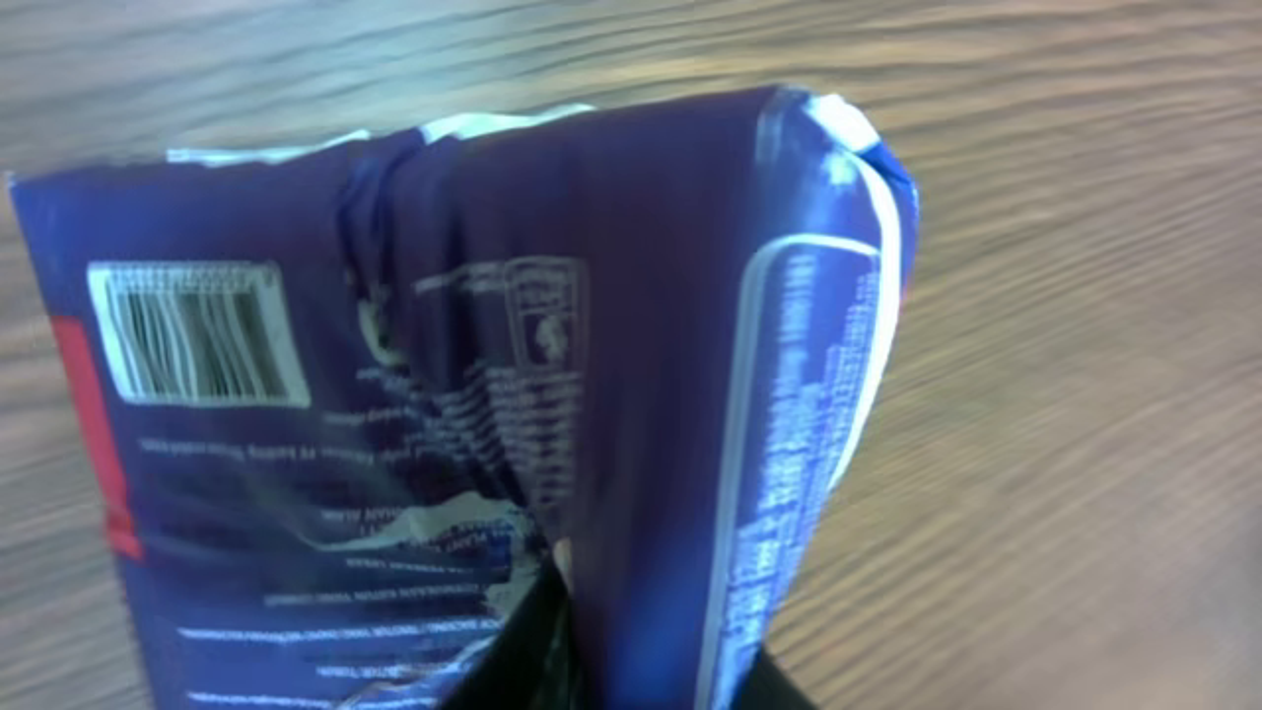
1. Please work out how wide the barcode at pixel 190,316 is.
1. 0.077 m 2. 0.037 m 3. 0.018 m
2.
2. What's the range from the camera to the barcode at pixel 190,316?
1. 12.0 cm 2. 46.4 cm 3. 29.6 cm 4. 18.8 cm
1.
